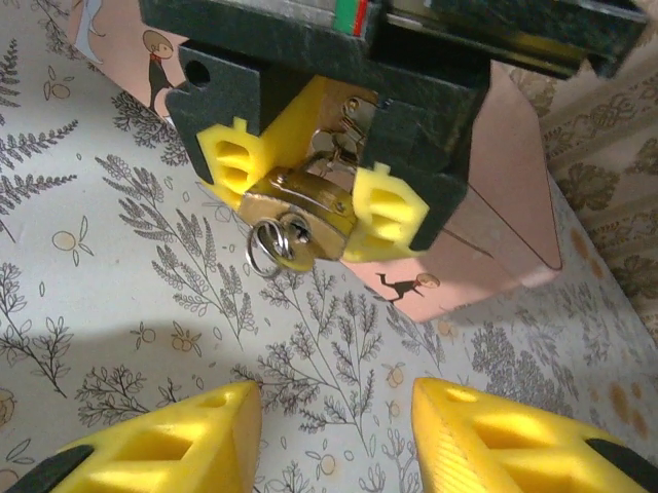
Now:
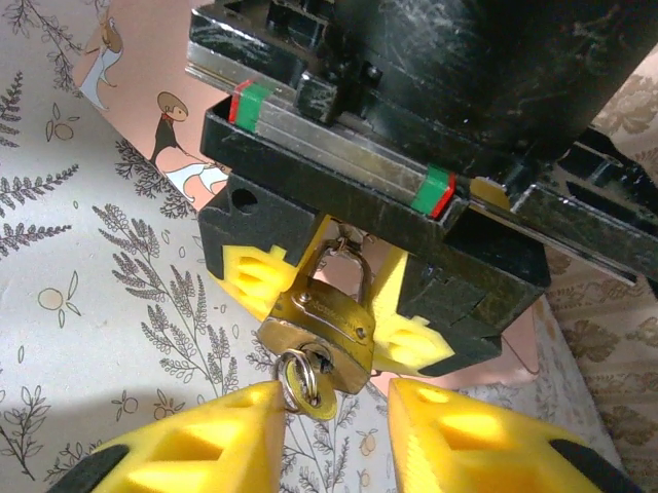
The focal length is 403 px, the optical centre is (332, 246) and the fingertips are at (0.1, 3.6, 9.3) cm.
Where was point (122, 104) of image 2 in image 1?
[113, 52]
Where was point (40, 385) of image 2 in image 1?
[62, 316]
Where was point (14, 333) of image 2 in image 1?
[34, 271]
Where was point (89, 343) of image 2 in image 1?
[105, 279]
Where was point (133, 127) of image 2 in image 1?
[127, 76]
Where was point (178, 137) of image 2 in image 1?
[169, 76]
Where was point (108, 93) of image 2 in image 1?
[99, 44]
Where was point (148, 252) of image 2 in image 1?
[152, 197]
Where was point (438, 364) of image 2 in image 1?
[421, 228]
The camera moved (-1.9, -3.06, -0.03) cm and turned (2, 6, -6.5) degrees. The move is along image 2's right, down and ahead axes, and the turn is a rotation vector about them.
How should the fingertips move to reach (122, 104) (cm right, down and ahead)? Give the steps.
Same point in image 1: (113, 52)
Lens distortion: small
Corrected for the turn = (113, 52) rotated by (-2, -6, 6.5) degrees = (84, 31)
Parallax in y = 31 - 104 = -73 px
Pixels from centre = 31 - 246 = -215 px
Depth = (focal length * move down - pixels from centre * move ahead) / parallax = (403 * (-3.06) - (-215) * (-0.03)) / (-73) = (-1233.18 - 6.45) / (-73) = -1239.63 / (-73) = 17.0 cm
Right of the camera = (x - centre x) * depth / focal length = (122 - 332) * 17.0 / 403 = -8.9 cm
Down from the camera = (y - centre y) * depth / focal length = (104 - 246) * 17.0 / 403 = -6.0 cm
From the fingertips = (right, down, depth) - fingertips = (-8.9, -6.0, 17.0) - (0.1, 3.6, 9.3) = (-9.0, -9.6, 7.7) cm
If I closed now, would that point be between the fingertips? no
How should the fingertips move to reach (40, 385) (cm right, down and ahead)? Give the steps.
Same point in image 1: (62, 316)
Lens distortion: small
Corrected for the turn = (62, 316) rotated by (-2, -6, 6.5) degrees = (-14, 301)
Parallax in y = 301 - 385 = -84 px
Pixels from centre = 301 - 246 = 55 px
Depth = (focal length * move down - pixels from centre * move ahead) / parallax = (403 * (-3.06) - 55 * (-0.03)) / (-84) = (-1233.18 - (-1.65)) / (-84) = -1231.53 / (-84) = 14.7 cm
Right of the camera = (x - centre x) * depth / focal length = (40 - 332) * 14.7 / 403 = -10.7 cm
Down from the camera = (y - centre y) * depth / focal length = (385 - 246) * 14.7 / 403 = 5.1 cm
From the fingertips = (right, down, depth) - fingertips = (-10.7, 5.1, 14.7) - (0.1, 3.6, 9.3) = (-10.8, 1.5, 5.4) cm
If I closed now, would that point be between the fingertips? no
